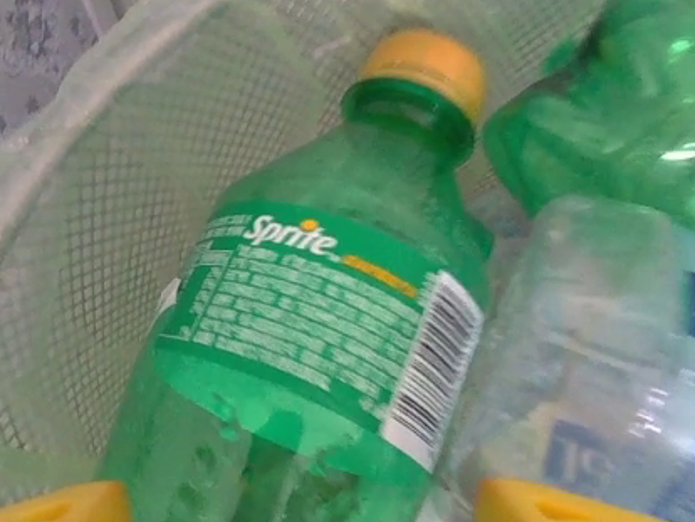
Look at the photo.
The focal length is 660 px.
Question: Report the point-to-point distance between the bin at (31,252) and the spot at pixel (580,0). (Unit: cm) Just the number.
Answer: 13.7

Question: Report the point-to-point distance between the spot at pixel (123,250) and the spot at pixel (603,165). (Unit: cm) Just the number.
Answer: 10.5

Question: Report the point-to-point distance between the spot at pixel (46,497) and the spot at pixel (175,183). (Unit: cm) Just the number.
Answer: 7.4

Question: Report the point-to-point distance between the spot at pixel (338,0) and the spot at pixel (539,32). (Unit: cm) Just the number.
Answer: 5.9

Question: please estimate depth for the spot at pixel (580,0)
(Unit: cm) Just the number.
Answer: 16.3

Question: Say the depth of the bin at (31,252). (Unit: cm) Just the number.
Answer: 10.7

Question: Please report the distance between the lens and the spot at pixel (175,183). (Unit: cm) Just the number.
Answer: 13.8

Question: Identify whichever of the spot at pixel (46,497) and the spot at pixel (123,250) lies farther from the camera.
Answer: spot at pixel (123,250)

